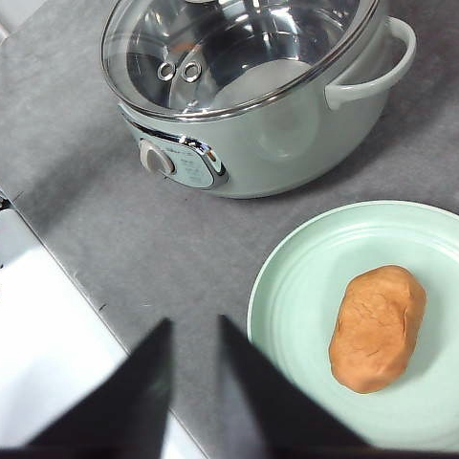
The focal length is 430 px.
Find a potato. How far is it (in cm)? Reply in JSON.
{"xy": [380, 317], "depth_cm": 28.8}
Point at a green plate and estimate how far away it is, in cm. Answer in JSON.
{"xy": [437, 408], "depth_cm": 29.4}
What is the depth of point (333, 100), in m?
0.31
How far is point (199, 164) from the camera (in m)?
0.36
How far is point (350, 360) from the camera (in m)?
0.29
